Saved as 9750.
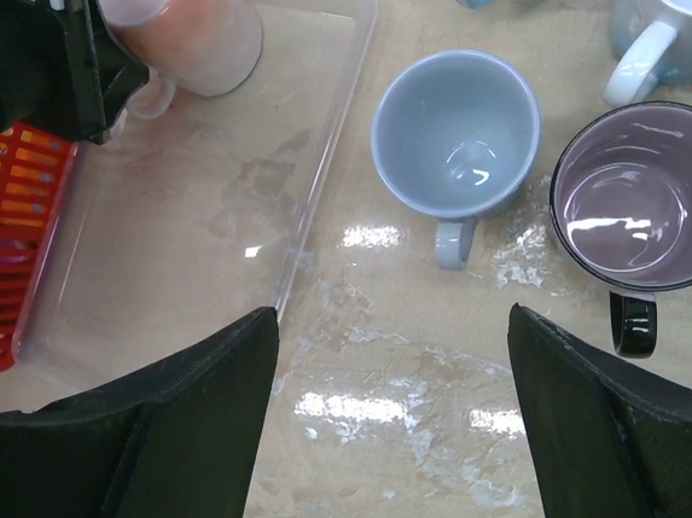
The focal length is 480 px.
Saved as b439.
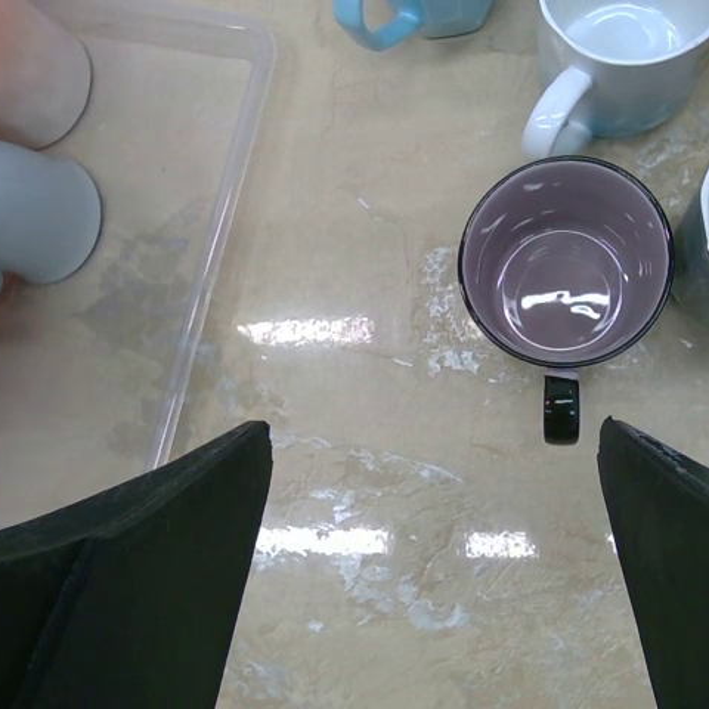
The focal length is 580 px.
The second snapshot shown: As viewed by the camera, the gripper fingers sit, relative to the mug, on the left.
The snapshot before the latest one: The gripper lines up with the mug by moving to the right.
